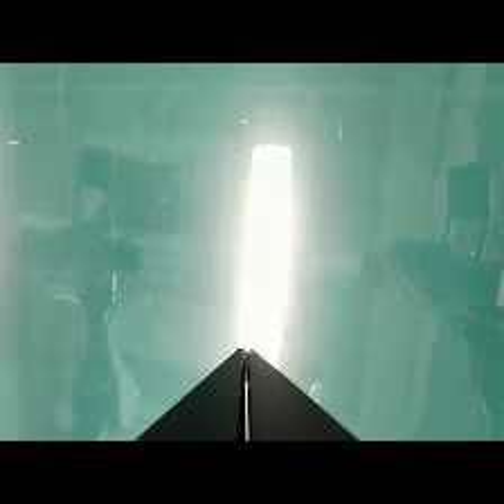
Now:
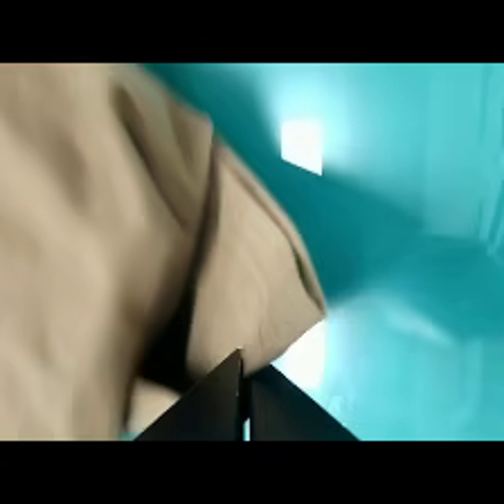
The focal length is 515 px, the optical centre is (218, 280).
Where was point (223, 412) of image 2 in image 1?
on the gripper
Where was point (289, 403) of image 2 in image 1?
on the gripper
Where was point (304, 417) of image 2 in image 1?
on the gripper
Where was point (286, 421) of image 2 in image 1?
on the gripper
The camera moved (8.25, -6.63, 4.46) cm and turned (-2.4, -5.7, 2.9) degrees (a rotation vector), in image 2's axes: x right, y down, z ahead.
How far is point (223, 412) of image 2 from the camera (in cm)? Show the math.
Same point in image 1: it moves with the camera, so can't triangulate
Estimated depth ≈ 14.0 cm
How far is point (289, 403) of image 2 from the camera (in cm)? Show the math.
Same point in image 1: it moves with the camera, so can't triangulate
Estimated depth ≈ 14.6 cm
